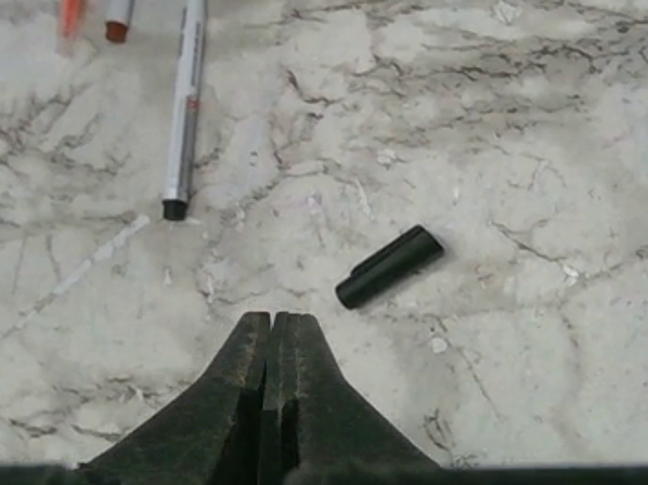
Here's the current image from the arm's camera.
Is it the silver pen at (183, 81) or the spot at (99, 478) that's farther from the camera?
The silver pen at (183, 81).
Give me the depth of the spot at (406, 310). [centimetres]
28 centimetres.
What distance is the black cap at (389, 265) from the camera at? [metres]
0.28 metres.
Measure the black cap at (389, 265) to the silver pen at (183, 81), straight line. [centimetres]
13 centimetres.
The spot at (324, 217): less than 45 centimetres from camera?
Yes.
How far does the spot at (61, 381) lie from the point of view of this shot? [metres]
0.36 metres.
